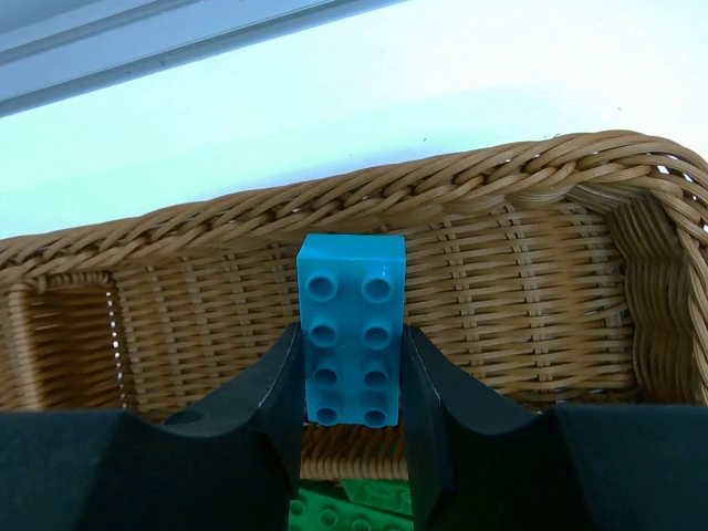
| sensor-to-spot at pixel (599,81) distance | 19 cm |
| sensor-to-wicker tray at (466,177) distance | 14 cm |
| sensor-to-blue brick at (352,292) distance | 13 cm |
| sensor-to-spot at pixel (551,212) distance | 19 cm |
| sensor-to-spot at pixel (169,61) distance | 23 cm |
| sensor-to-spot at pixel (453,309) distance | 20 cm |
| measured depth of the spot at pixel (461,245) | 20 cm |
